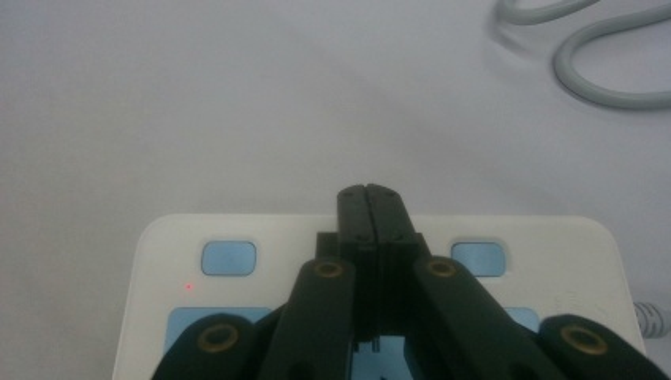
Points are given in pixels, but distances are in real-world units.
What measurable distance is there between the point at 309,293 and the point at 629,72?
0.21 meters

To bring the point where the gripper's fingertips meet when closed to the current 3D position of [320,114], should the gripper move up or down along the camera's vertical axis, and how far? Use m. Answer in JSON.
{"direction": "up", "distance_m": 0.043}

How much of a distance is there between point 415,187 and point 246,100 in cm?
9.1

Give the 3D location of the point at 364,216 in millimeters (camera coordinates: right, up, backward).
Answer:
(8, -7, -88)

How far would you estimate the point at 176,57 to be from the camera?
0.17m

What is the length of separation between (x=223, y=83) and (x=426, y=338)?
152mm

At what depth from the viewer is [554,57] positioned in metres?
0.18

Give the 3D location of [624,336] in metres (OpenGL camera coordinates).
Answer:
(0.093, -0.047, -0.110)

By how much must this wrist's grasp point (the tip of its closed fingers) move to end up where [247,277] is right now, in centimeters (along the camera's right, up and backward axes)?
(-3.8, -2.2, -0.1)

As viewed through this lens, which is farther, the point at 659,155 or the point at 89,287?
the point at 659,155

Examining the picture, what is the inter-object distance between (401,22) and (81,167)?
17.4cm

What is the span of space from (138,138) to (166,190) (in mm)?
31

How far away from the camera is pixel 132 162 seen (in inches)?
6.17

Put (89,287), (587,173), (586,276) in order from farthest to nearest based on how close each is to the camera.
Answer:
(587,173) > (89,287) > (586,276)

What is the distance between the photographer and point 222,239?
11.7 cm

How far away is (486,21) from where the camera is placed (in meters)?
0.19

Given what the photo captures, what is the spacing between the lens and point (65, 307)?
0.447 ft

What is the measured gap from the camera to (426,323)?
6.4 centimetres

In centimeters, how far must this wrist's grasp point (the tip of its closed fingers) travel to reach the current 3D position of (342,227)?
3.1

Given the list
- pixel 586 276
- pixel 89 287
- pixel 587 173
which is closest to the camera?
pixel 586 276

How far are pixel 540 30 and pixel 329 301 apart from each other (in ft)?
0.65

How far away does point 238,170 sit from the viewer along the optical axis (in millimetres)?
157

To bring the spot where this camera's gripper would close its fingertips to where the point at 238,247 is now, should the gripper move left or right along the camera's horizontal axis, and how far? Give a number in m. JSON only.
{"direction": "left", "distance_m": 0.042}

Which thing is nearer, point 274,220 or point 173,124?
point 274,220

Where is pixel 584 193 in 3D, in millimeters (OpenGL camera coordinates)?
(115, -2, -157)

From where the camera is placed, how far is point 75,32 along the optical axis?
0.586ft

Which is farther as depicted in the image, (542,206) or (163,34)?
(163,34)
